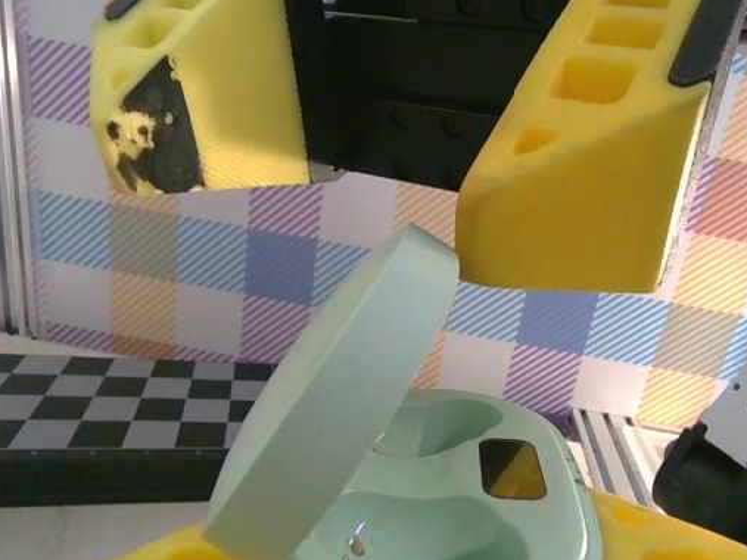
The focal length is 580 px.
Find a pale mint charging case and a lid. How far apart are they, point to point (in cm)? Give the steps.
Pale mint charging case: pixel (422, 520), depth: about 7.0 cm
Lid: pixel (330, 398), depth: about 6.1 cm
Difference across the image: about 1.9 cm
Depth difference = 7.0 - 6.1 = 0.9 cm
Straight-line distance = sqrt(difference across the image^2 + depth difference^2) = sqrt(1.9^2 + 0.9^2) = 2.1 cm
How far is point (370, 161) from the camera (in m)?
0.170
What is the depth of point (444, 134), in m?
0.154
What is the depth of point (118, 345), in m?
0.771
